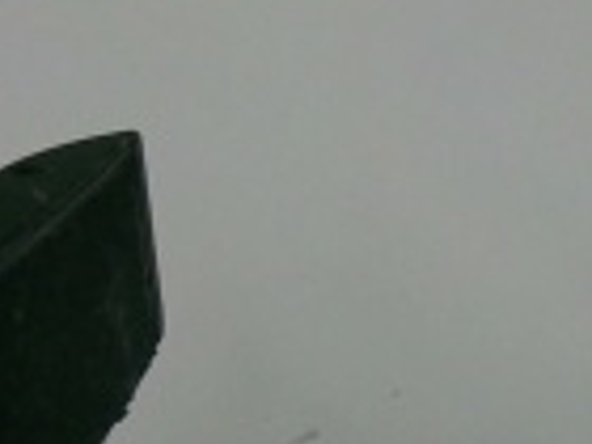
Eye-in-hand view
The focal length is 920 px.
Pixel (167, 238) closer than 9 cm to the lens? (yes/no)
No
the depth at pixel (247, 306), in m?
Around 0.197 m
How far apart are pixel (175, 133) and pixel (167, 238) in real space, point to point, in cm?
Around 3.2 cm
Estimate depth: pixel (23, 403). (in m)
Around 0.075 m
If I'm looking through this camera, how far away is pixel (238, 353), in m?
Around 0.190 m
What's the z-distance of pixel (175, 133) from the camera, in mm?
Around 229 mm
